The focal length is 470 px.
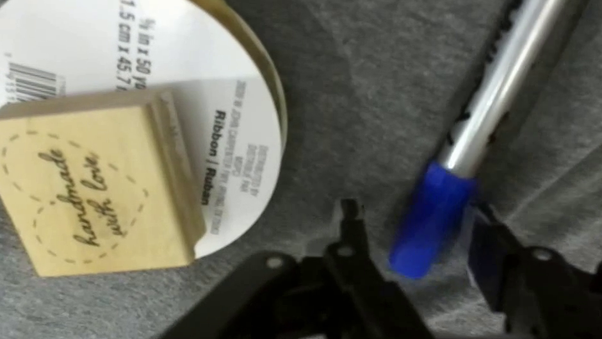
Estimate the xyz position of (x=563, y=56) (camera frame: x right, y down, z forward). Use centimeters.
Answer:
(8.7, -3.7, 15.0)

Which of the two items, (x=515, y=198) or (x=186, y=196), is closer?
(x=186, y=196)

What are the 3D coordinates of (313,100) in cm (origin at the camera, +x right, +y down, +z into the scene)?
(0.5, -2.4, 16.5)

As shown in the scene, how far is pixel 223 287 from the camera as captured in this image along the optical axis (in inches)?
4.26

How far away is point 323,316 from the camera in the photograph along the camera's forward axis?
119 mm

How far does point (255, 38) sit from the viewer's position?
155mm

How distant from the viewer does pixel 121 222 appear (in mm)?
140

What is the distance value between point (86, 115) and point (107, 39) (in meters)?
0.03

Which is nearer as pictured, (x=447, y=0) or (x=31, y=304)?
(x=447, y=0)

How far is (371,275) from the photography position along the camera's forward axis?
0.11m

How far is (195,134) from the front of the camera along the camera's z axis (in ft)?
0.50

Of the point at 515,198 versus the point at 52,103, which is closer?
the point at 52,103

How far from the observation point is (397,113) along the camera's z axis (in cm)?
16.4

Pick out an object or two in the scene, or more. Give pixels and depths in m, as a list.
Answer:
- white-faced ribbon spool [243, 159]: 0.154 m
- blue cap [434, 219]: 0.170 m

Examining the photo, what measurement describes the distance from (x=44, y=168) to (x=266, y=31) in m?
0.08

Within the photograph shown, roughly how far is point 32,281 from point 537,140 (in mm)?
214

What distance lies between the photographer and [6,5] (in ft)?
0.46

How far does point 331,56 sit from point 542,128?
7.8 cm
